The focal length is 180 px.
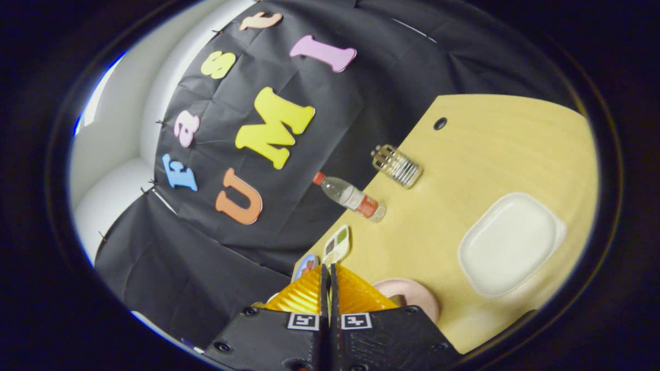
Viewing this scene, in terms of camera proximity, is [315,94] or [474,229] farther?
[315,94]

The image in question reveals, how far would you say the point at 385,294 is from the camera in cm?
26.3

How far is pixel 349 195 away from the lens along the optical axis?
0.451 meters

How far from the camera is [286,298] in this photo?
83 mm

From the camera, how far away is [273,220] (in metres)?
0.934

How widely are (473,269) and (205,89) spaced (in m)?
1.263

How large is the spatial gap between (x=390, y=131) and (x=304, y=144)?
39.1cm

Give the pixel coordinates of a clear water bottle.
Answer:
(350,196)

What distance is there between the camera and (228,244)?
941mm

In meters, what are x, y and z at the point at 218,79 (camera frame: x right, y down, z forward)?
(-0.601, -0.648, 0.629)

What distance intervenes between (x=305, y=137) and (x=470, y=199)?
2.269 ft

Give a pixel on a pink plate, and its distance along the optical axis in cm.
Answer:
(416, 294), 20.4 cm

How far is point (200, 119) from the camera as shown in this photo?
2.382 ft

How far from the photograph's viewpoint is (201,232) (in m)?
0.902

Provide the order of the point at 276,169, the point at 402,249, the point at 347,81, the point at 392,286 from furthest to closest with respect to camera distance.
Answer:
the point at 276,169 → the point at 347,81 → the point at 402,249 → the point at 392,286

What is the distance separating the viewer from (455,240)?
8.84 inches

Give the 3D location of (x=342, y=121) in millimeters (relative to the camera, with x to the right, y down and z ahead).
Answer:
(53, -316, 720)

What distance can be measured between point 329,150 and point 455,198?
23.31 inches

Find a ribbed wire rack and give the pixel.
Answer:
[397, 165]

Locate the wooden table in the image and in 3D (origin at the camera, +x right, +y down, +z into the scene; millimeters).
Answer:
(474, 150), at (309, -88, 279)

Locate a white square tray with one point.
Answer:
(510, 244)

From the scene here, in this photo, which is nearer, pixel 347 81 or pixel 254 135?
pixel 347 81
